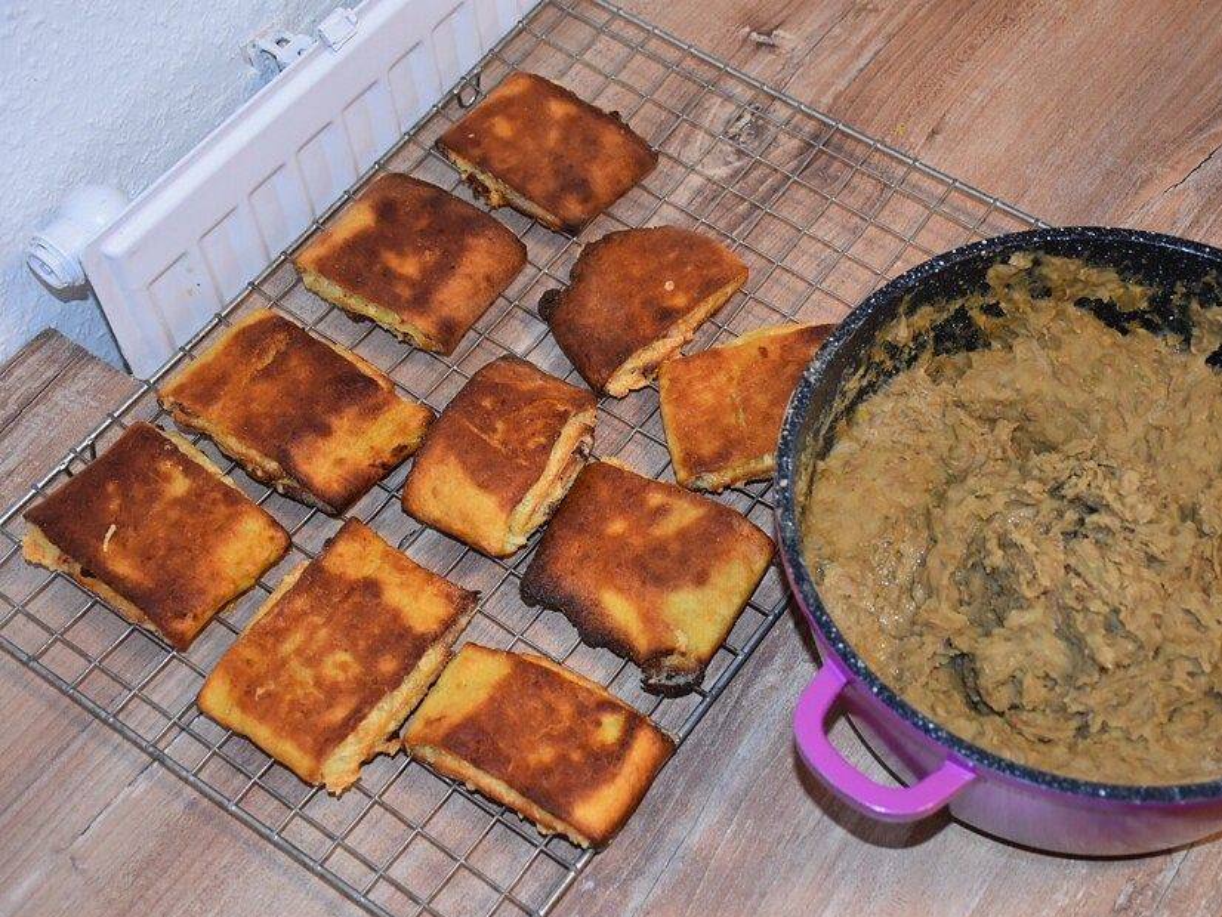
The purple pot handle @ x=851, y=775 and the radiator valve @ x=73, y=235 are 18.3 inches apart.
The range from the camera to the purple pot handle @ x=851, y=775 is 33.3 inches.
